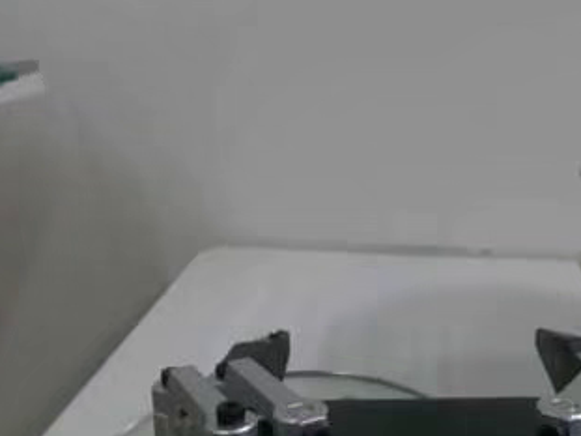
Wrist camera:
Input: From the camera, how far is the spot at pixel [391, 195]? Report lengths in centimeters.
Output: Approx. 67.8 centimeters
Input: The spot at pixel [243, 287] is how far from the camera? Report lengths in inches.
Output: Approx. 25.0 inches
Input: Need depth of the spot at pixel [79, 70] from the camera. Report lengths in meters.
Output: Approx. 0.711 meters
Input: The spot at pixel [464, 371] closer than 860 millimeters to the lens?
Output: Yes
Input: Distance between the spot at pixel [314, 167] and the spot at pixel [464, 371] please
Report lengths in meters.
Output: Approx. 0.296 meters
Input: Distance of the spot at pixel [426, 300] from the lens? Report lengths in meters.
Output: Approx. 0.588 meters
